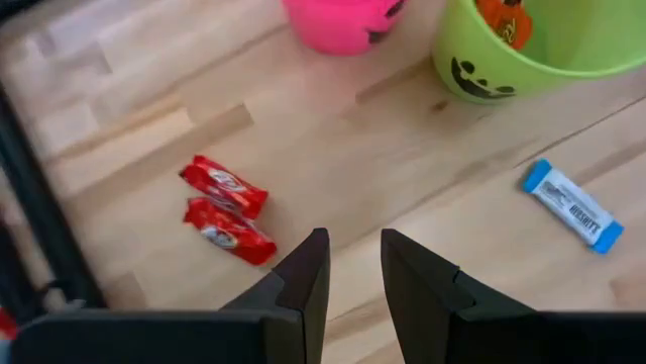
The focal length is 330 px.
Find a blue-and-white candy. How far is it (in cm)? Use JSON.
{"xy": [572, 205], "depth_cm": 29.3}
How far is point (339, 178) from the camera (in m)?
0.309
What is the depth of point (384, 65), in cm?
31.3
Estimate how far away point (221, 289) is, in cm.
30.8
